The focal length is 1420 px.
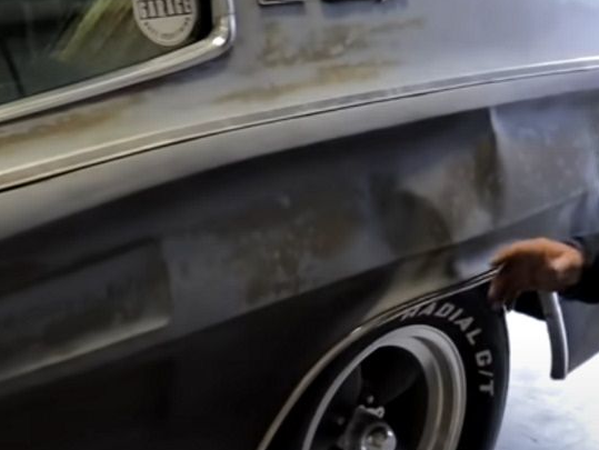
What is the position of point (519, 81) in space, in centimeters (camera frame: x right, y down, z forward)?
(41, -27, 262)

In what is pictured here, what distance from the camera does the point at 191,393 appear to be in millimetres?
2107

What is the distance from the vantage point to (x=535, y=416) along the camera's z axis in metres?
3.69

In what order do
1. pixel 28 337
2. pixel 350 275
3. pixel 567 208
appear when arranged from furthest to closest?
pixel 567 208 > pixel 350 275 > pixel 28 337

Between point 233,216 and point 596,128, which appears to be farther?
point 596,128

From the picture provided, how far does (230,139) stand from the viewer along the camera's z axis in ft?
6.93

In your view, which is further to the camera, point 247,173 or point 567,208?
point 567,208

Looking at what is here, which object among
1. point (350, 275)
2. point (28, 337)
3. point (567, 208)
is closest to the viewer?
point (28, 337)

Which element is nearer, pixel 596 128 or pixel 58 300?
pixel 58 300

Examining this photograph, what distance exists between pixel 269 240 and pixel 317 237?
10 centimetres

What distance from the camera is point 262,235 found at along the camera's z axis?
2.17m

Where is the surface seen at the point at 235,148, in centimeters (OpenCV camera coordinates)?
(-10, -11, 211)

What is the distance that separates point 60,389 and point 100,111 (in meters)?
0.40

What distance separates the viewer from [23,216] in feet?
6.09

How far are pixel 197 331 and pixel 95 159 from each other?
31 cm

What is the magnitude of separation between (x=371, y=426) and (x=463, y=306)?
278 mm

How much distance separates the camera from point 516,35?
2680mm

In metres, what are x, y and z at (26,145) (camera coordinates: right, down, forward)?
(-0.37, -0.11, 1.94)

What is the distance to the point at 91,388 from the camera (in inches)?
77.4

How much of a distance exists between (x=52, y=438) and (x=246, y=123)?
55 centimetres

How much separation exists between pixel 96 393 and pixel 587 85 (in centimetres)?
127

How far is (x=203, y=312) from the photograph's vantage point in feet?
6.83

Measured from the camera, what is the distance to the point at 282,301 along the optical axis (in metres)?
2.20
